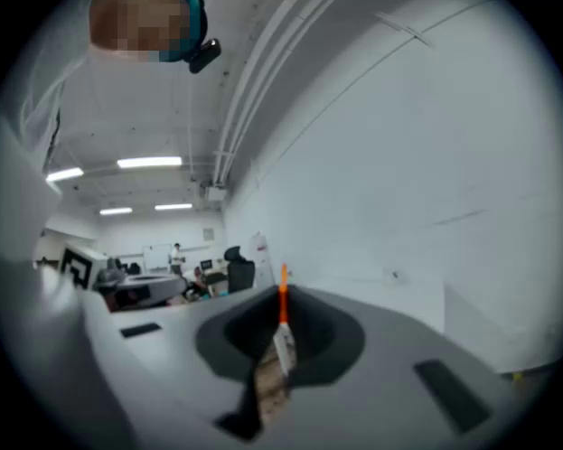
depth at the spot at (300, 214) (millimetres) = 1376
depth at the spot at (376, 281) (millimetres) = 746
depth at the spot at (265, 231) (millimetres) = 2183
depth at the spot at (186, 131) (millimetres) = 2149
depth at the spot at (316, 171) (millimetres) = 1111
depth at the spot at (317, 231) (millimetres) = 1190
